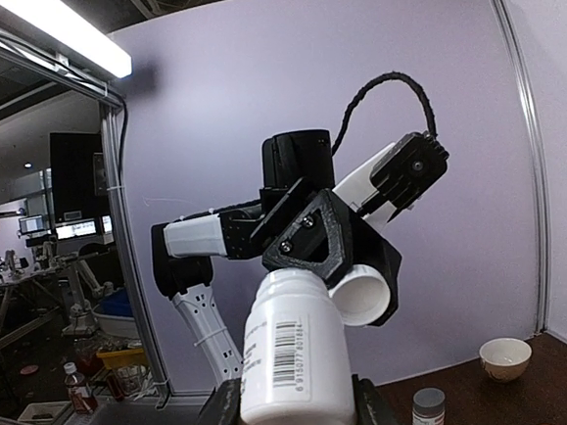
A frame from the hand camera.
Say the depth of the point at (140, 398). 0.701m.
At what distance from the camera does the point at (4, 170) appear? 3.506m.
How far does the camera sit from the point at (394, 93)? 0.672m.
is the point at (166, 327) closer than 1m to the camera Yes.
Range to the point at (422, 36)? 0.660m.
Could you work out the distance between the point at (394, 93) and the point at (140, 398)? 0.952m.
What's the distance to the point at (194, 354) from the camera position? 0.719m.
